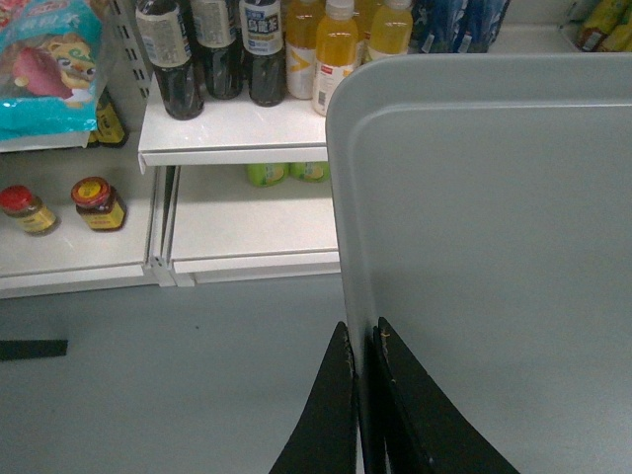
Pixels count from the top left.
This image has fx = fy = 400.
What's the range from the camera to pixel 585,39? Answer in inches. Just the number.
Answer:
34
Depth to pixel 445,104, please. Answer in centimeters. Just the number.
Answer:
15
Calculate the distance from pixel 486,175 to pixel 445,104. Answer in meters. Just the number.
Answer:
0.03
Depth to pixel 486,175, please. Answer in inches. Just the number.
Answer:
5
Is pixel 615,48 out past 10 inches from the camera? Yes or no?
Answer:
Yes
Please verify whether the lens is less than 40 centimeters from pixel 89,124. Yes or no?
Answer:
No
